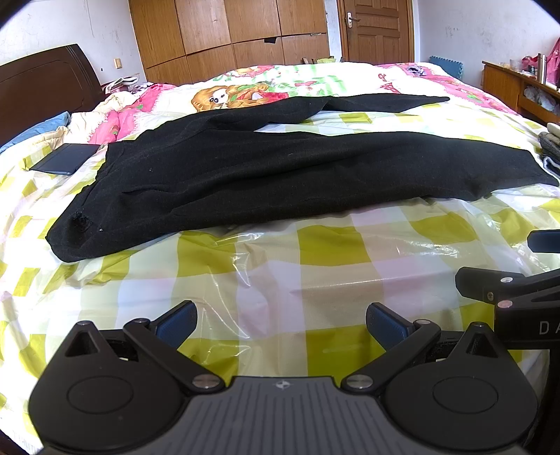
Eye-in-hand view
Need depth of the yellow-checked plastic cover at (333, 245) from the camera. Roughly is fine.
The yellow-checked plastic cover at (333, 245) sits about 21 cm away.
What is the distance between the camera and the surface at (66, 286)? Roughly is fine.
Its depth is about 21 cm.
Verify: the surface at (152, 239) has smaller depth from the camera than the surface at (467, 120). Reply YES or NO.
YES
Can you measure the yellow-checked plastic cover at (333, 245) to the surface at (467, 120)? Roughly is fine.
50 cm
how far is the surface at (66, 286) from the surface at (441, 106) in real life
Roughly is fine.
Close to 78 cm.
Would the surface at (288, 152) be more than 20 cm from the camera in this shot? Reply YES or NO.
YES
